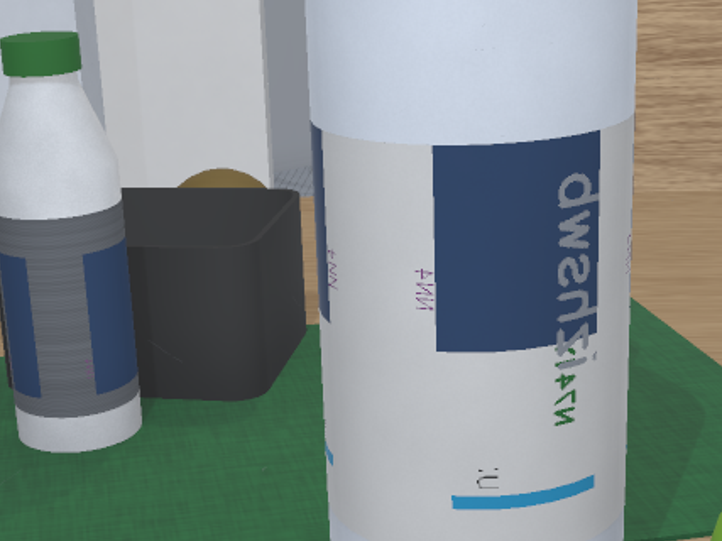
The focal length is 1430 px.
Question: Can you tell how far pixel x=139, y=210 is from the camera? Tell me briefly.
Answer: I'd estimate 27.6 inches.

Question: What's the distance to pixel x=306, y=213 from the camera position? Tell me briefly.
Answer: The camera is 36.1 inches from pixel x=306, y=213.

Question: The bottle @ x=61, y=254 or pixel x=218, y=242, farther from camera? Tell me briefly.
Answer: It would be pixel x=218, y=242.

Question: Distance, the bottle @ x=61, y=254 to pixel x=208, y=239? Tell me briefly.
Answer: Roughly 6.4 inches in a straight line.

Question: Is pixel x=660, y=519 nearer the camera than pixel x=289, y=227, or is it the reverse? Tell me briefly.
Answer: pixel x=660, y=519

